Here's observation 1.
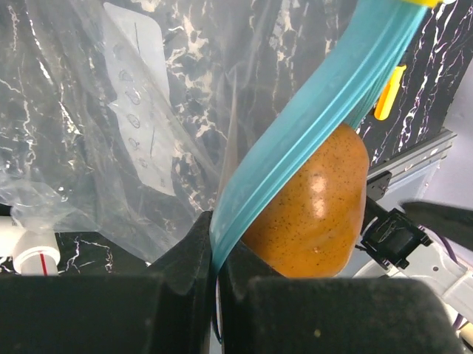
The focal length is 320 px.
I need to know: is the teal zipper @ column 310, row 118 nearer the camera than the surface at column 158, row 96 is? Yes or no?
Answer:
yes
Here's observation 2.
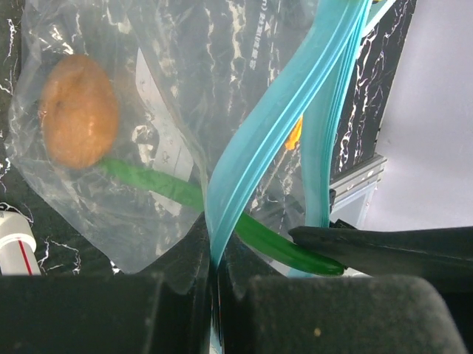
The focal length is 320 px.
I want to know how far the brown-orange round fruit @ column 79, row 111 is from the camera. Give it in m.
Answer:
Around 0.28 m.
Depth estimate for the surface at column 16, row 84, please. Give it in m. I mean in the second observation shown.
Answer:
The camera is 0.25 m from the surface at column 16, row 84.
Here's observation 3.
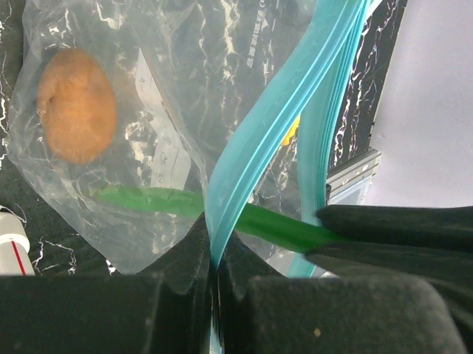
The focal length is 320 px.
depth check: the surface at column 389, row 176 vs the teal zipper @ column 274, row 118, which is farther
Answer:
The surface at column 389, row 176, I'd say.
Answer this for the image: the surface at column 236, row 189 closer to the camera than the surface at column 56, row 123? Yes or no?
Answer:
yes
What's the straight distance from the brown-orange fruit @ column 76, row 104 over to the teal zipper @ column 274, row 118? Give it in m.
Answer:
Roughly 0.24 m.
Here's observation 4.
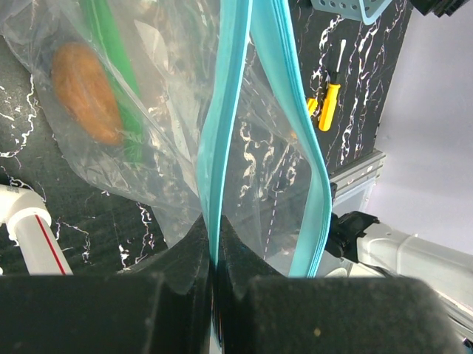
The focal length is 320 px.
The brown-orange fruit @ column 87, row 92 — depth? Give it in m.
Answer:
Roughly 0.28 m.
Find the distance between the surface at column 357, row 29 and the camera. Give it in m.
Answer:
About 0.52 m.
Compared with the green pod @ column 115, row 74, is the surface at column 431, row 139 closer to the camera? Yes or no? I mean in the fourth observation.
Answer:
no
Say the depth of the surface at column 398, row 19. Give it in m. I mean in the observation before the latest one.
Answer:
I'd estimate 0.58 m.
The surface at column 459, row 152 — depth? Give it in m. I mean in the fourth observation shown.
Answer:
Its depth is about 0.68 m.
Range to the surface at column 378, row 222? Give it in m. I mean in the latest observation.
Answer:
That's 0.56 m.
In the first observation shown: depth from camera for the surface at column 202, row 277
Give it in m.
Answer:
About 0.08 m from the camera.
